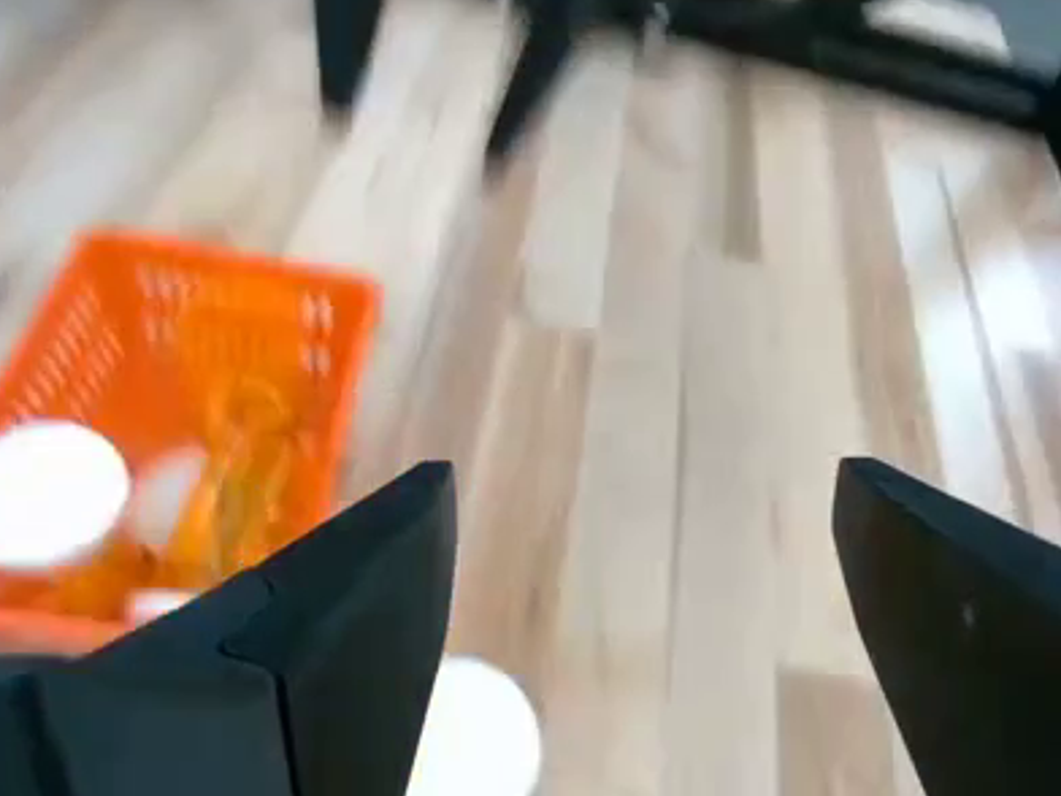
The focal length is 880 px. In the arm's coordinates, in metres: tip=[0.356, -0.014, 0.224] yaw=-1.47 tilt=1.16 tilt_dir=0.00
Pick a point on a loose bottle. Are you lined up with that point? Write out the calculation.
Loose bottle: at (475, 732)
Where the gripper would land if it went straight down: below the image
Offset right in the image: about -0.003 m
Offset up in the image: about 0.031 m
Image right, in the arm's axes = (cos(yaw), sin(yaw)) = (cos(-1.47), sin(-1.47)) = (0.101, -0.995)
Image up, in the arm's axes = (-sin(yaw), cos(yaw)) = (0.995, 0.101)
Move = offset right * image right + offset up * image up = -0.003 * (0.101, -0.995) + 0.031 * (0.995, 0.101) = (0.031, 0.006) m
New position = tip + move = (0.356, -0.014) + (0.031, 0.006) = (0.387, -0.008) m
Distance to move = sqrt(0.031^2 + 0.006^2) = 0.032 m
Lined up (within 0.02 m)? 0.032 >= 0.02, so no
